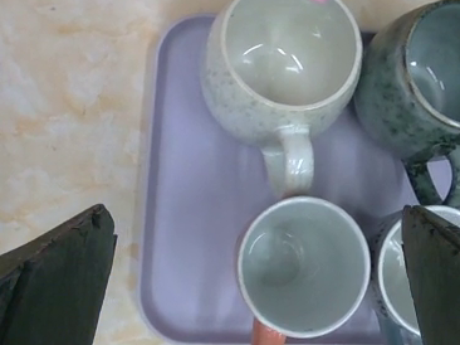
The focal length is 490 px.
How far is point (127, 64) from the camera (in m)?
0.341
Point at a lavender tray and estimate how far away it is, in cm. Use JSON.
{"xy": [205, 185], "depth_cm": 33.3}
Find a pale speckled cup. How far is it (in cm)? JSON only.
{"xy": [280, 69], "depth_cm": 34.6}
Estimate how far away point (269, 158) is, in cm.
31.9
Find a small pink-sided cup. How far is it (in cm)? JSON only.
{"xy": [303, 252], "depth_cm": 32.6}
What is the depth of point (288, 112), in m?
0.260
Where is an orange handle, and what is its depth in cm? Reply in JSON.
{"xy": [267, 340], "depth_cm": 25.3}
